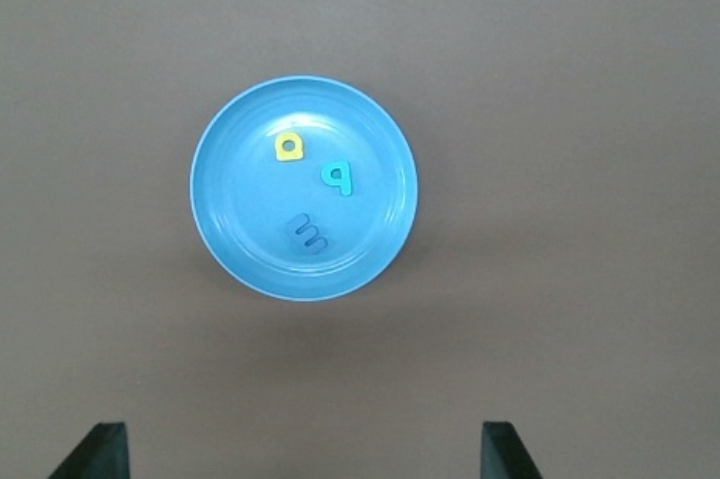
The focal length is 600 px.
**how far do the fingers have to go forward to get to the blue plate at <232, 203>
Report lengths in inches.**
Around 14.9 in

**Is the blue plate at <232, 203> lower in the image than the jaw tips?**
No

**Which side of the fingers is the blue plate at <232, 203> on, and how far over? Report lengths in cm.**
Left 9.1 cm

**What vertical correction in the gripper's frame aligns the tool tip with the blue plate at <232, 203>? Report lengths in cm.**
Up 3.5 cm

